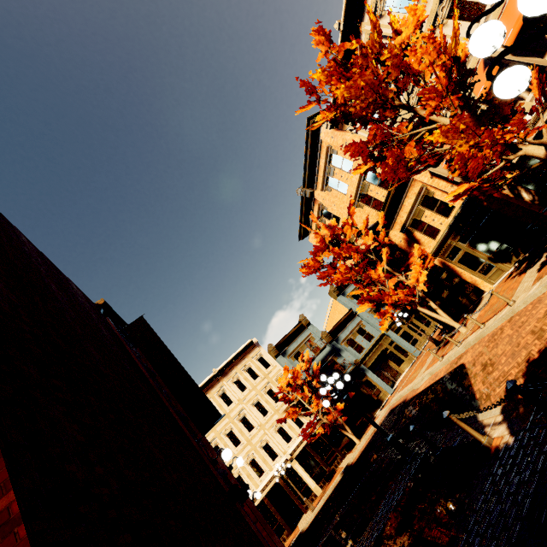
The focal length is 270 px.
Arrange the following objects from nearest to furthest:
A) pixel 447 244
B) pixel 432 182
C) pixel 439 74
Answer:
pixel 439 74
pixel 432 182
pixel 447 244

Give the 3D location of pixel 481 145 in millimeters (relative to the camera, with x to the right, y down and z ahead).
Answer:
(6236, -3829, 8195)

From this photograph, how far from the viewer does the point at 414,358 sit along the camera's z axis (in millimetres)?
26547

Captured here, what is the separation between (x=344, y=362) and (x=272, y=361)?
7.26 m

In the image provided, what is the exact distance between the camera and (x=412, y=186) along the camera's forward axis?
55.2 feet

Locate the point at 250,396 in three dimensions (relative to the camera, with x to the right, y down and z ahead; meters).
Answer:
(-2.18, 11.80, 26.31)

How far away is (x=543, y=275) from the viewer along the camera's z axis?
9.85 metres

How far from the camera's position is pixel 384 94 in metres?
9.07

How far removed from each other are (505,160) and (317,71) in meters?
6.48

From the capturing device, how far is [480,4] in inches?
429

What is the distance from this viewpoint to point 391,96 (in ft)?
29.9

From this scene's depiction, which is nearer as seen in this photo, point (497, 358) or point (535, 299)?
point (497, 358)

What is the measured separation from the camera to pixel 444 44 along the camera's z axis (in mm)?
7398

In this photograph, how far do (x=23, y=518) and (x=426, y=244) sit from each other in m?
20.9

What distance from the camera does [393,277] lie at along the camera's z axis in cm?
1630

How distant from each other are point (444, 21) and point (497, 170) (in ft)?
27.5

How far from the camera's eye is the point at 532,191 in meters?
13.0

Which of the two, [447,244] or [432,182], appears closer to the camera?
[432,182]

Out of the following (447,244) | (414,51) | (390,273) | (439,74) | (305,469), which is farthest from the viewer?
(305,469)

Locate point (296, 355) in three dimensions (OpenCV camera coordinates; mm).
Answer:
(2352, 8566, 28406)

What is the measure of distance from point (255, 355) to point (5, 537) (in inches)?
1109

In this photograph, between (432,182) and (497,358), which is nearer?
(497,358)

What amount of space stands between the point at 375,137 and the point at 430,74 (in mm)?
2511
